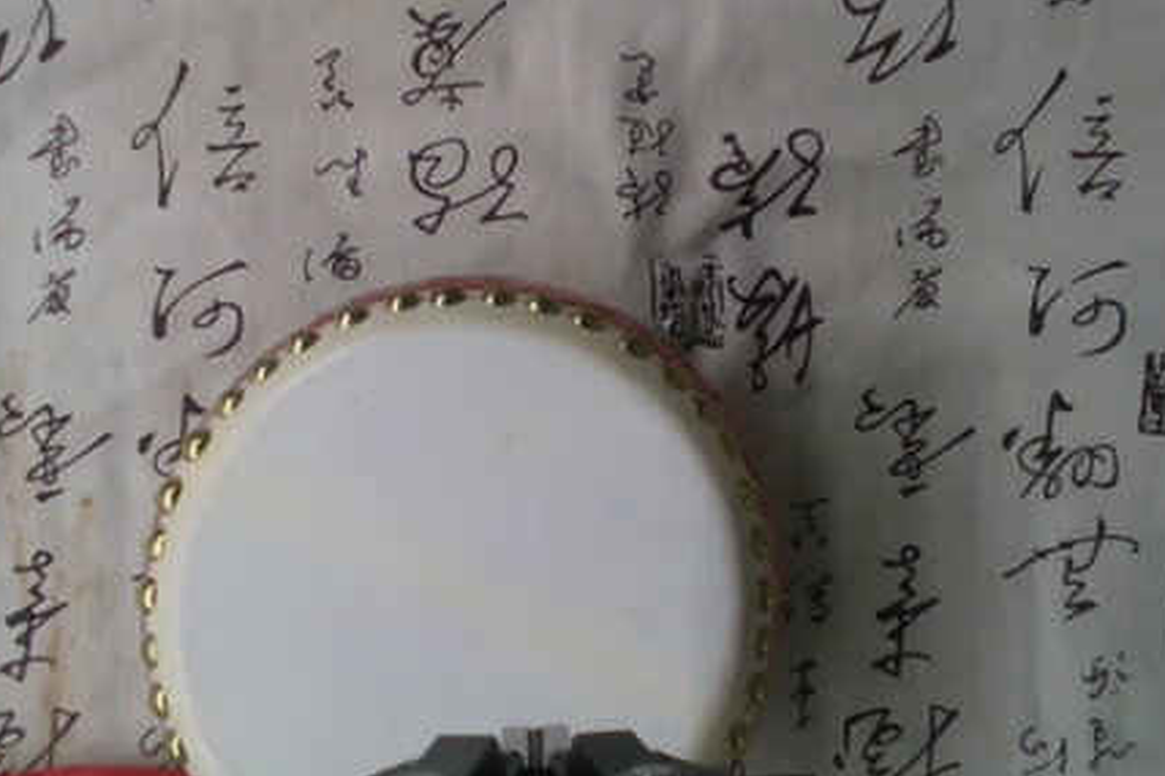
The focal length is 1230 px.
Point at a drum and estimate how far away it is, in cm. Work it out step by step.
Location: (461, 540)
Opposite edges: (147, 571), (764, 506)
Span in pixels = sqrt((764 - 147)^2 + (571 - 506)^2) = 620 px
Real span ≈ 15.8 cm
Distance from the camera = focal length * real span / span in pixels = 1230 * 15.8 / 620 = 31.3 cm
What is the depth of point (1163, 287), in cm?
41.9
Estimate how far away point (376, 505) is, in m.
0.307
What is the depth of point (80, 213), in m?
0.427
